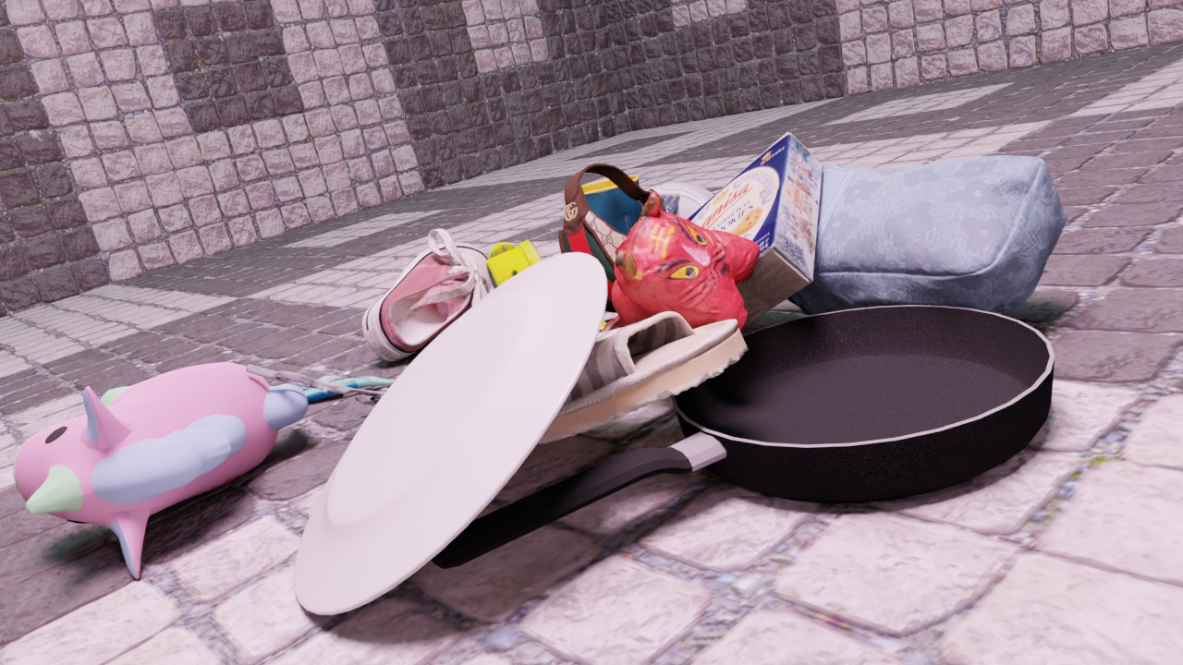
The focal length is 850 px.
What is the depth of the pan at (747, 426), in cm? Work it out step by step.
Opposite edges: (468, 524), (1034, 438)
Physical span parallel to the image plane ≈ 30.7 cm
Span in the image = sqrt((1034 - 468)^2 + (524 - 438)^2) = 572 px
Distance = focal length * physical span / span in the image = 850 * 30.7 / 572 = 45.6 cm
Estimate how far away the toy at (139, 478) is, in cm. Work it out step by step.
Opposite edges: (15, 482), (307, 401)
Physical span parallel to the image plane ≈ 21.5 cm
Span in the image = sqrt((307 - 15)^2 + (482 - 401)^2) = 303 px
Distance = focal length * physical span / span in the image = 850 * 21.5 / 303 = 60.3 cm
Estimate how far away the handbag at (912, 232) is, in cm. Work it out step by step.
Opposite edges: (816, 231), (1062, 229)
Physical span parallel to the image plane ≈ 17.6 cm
Span in the image = sqrt((1062 - 816)^2 + (231 - 229)^2) = 246 px
Distance = focal length * physical span / span in the image = 850 * 17.6 / 246 = 60.8 cm
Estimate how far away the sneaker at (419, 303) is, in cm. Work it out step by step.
Opposite edges: (473, 246), (382, 359)
Physical span parallel to the image plane ≈ 15.7 cm
Span in the image = sqrt((473 - 382)^2 + (359 - 246)^2) = 145 px
Distance = focal length * physical span / span in the image = 850 * 15.7 / 145 = 92.0 cm
